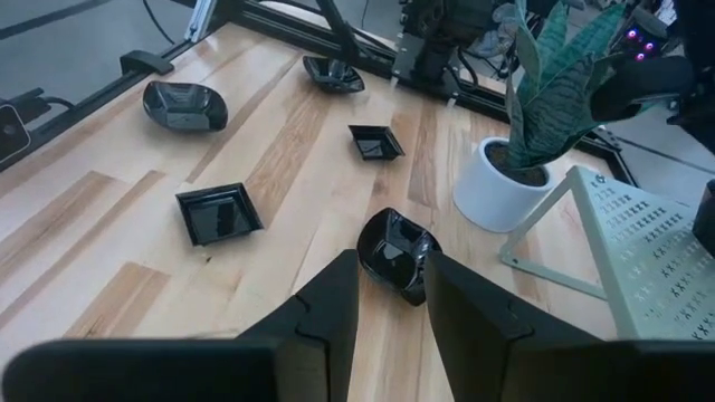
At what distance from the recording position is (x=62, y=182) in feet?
1.064

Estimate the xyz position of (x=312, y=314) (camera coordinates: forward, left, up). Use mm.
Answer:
(66, 8, -20)

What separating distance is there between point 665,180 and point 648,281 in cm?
299.1

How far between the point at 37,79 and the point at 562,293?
207.7 centimetres

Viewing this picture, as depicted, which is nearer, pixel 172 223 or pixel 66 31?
pixel 172 223

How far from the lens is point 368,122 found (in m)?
0.533

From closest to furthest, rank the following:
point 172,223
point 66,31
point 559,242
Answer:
point 172,223
point 559,242
point 66,31

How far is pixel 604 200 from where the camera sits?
0.294 m

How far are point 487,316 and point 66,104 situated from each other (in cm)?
47.9

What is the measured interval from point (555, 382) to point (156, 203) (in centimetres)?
36.2

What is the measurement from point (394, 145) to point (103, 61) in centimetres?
192.6

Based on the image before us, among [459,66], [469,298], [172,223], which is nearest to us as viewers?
[469,298]

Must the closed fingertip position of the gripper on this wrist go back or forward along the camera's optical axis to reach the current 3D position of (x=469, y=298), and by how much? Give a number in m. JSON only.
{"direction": "back", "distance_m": 0.036}

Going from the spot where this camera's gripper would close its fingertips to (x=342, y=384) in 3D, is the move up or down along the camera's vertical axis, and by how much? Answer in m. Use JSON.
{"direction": "down", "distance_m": 0.019}

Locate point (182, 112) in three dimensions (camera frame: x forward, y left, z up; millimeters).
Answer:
(416, 203, 107)

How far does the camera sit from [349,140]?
19.26 inches

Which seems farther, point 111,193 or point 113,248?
point 111,193

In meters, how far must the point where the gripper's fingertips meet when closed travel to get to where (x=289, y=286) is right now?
0.226

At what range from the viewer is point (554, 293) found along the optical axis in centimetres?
39.9

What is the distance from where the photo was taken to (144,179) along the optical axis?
0.353m

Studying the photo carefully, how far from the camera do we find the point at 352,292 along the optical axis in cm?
8.2

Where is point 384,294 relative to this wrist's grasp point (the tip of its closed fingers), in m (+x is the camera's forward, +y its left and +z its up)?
(0.230, -0.014, -0.065)

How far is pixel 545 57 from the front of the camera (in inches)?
14.13

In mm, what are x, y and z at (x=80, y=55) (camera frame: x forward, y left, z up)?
(1722, 1330, 720)

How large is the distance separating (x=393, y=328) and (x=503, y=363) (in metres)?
0.269

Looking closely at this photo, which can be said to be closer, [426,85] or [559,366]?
[559,366]

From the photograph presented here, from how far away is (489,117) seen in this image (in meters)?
0.653
